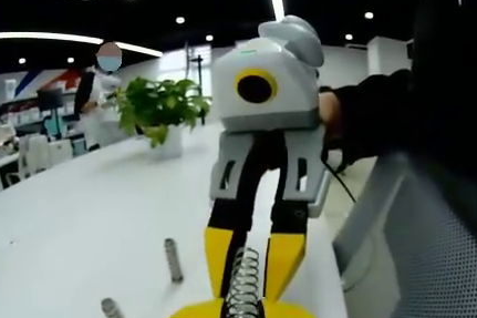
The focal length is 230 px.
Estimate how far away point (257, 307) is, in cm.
10.9
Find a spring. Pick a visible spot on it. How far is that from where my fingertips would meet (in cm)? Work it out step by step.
Where the fingertips would meet: pixel (253, 300), depth ≈ 11.6 cm
Spring: pixel (244, 295), depth ≈ 11.7 cm
Forward = object depth - fingertip depth = 11.7 - 11.6 = 0.1 cm
Right of the fingertips ≈ -0.5 cm
Down from the fingertips ≈ -0.2 cm
Straight-line distance = √(forward² + right² + down²) = √(0.1² + (-0.5)² + (-0.2)²) = 0.5 cm
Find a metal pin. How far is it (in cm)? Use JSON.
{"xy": [113, 315], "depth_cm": 15.2}
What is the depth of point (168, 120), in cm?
80.1
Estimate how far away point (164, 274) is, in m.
0.271
